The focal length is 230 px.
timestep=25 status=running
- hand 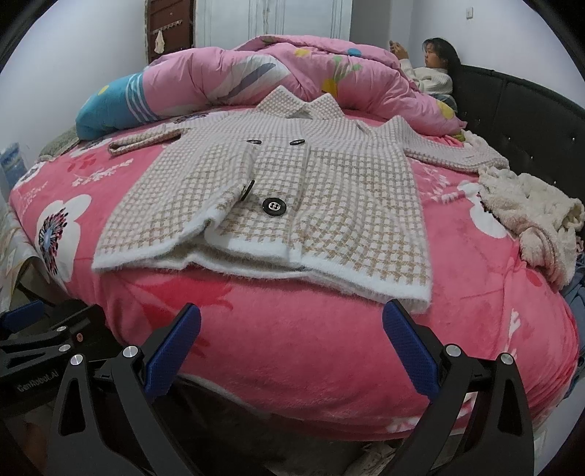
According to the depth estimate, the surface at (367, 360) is 16.3 cm from the camera.
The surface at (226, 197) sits 21.9 cm from the camera.
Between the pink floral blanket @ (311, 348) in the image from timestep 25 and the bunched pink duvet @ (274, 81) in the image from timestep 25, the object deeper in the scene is the bunched pink duvet.
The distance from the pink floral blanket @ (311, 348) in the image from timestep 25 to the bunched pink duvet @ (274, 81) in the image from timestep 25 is 78.2 cm.
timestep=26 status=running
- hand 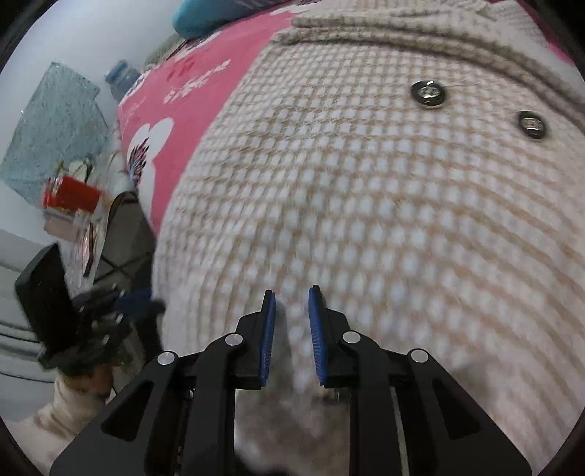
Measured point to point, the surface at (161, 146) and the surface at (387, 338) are 34.7 cm apart.
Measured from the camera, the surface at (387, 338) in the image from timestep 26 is 9.3 cm away.
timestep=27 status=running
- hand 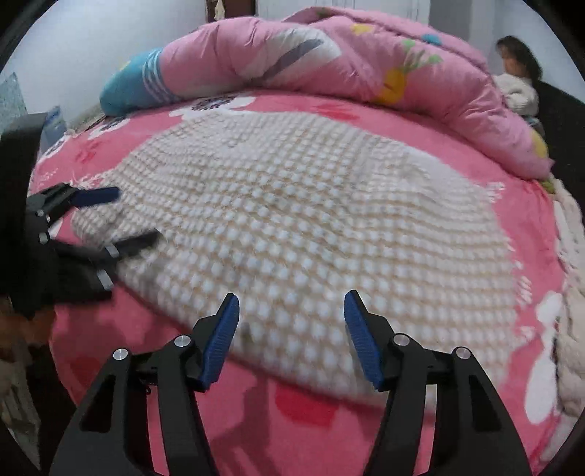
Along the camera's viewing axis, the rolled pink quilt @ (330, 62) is 42.3 cm out.
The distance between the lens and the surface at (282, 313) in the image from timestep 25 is 18.9 cm.
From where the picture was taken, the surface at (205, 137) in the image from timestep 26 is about 21.6 cm away.
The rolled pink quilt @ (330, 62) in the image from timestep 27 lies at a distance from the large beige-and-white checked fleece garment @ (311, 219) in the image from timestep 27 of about 50.7 cm.
